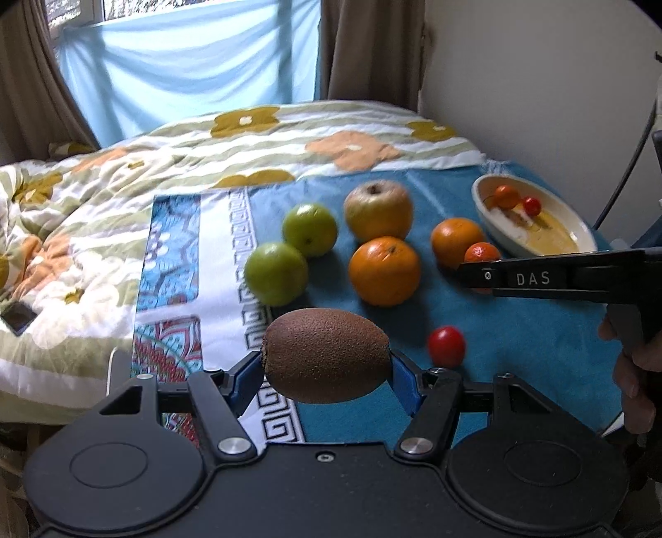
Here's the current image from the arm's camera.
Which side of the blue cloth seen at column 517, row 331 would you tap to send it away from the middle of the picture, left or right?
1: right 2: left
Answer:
2
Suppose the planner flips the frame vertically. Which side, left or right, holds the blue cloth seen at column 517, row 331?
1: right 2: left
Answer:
1
